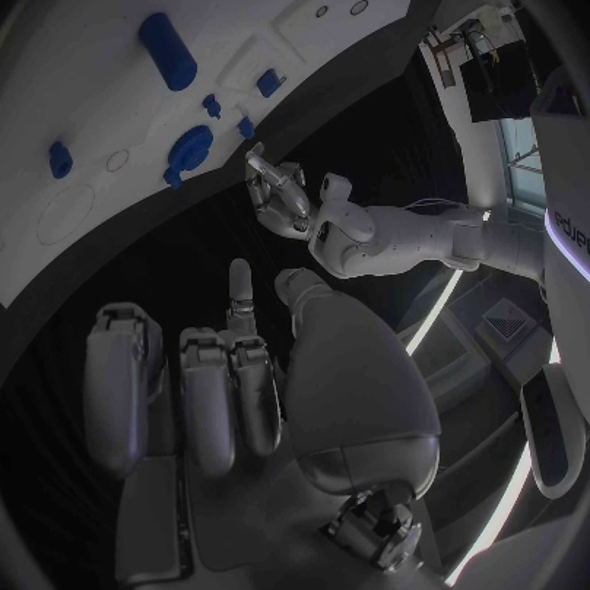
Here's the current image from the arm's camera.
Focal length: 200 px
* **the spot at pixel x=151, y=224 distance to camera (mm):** 314
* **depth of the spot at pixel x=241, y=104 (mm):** 207
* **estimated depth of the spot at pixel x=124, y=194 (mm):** 171
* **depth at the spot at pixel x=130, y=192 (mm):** 178
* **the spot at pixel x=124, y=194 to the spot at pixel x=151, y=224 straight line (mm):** 164
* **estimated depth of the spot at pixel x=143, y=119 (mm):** 99
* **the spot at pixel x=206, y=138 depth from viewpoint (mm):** 197
